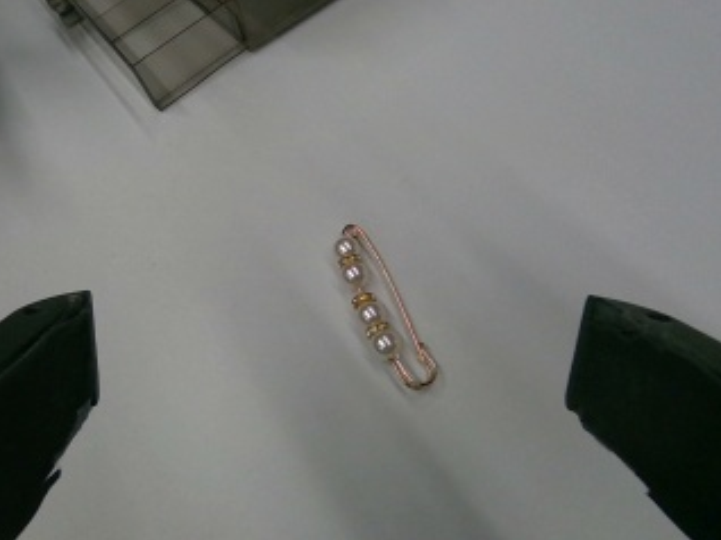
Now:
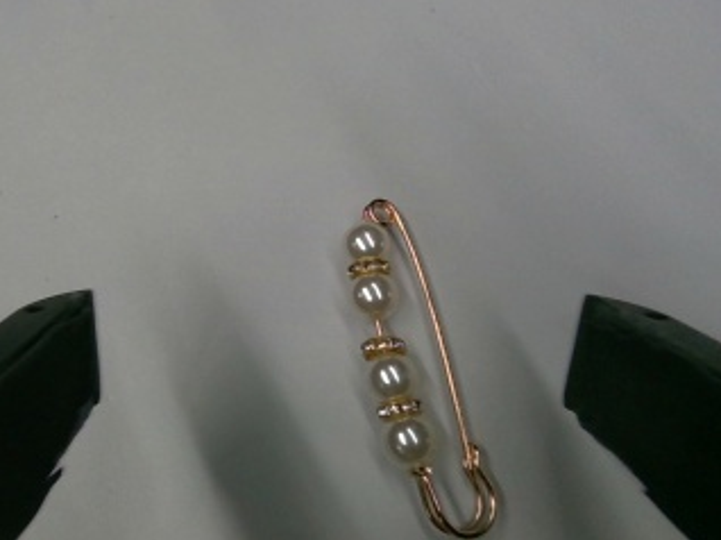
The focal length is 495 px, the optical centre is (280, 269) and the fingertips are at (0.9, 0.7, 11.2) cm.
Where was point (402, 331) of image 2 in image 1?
[372, 291]
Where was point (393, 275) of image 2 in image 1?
[363, 263]
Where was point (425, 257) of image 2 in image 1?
[380, 252]
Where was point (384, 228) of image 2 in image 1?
[355, 239]
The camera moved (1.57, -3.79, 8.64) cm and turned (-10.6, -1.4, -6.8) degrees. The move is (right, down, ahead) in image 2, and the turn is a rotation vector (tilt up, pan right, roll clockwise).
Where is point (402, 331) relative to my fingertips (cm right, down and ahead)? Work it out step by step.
Same point in image 1: (372, 291)
Lens distortion: small
Without the rotation = (372, 291) rotated by (10.6, 1.4, 6.8) degrees = (387, 211)
Parallax in y = 211 − 331 = -120 px
Pixels from centre = 211 − 269 = -58 px
Depth = (focal length × move down − pixels from centre × move ahead) / parallax = (495 × (-3.79) − (-58) × 8.64) / (-120) = (-1876.05 − (-501.12)) / (-120) = -1374.93 / (-120) = 11.5 cm
Right of the camera = (x − centre x) × depth / focal length = (402 − 280) × 11.5 / 495 = 2.8 cm
Down from the camera = (y − centre y) × depth / focal length = (331 − 269) × 11.5 / 495 = 1.4 cm
Offset = (right, down, depth) − fingertips = (2.8, 1.4, 11.5) − (0.9, 0.7, 11.2) = (1.9, 0.7, 0.3) cm
Between the fingers? yes
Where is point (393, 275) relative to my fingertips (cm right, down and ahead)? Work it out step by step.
Same point in image 1: (363, 263)
Lens distortion: small
Without the rotation = (363, 263) rotated by (10.6, 1.4, 6.8) degrees = (383, 181)
Parallax in y = 181 − 275 = -94 px
Pixels from centre = 181 − 269 = -88 px
Depth = (focal length × move down − pixels from centre × move ahead) / parallax = (495 × (-3.79) − (-88) × 8.64) / (-94) = (-1876.05 − (-760.32)) / (-94) = -1115.73 / (-94) = 11.9 cm
Right of the camera = (x − centre x) × depth / focal length = (393 − 280) × 11.9 / 495 = 2.7 cm
Down from the camera = (y − centre y) × depth / focal length = (275 − 269) × 11.9 / 495 = 0.1 cm
Offset = (right, down, depth) − fingertips = (2.7, 0.1, 11.9) − (0.9, 0.7, 11.2) = (1.8, -0.6, 0.7) cm
Between the fingers? maybe
